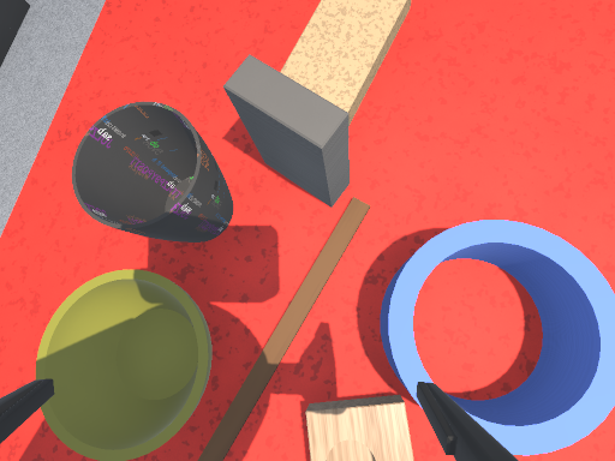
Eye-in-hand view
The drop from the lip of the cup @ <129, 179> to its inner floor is 7 cm.
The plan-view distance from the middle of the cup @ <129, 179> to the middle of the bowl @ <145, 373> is 9 cm.
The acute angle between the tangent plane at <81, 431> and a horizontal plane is 79°.
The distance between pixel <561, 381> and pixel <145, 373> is 21 cm.
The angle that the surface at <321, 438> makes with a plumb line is 90°.
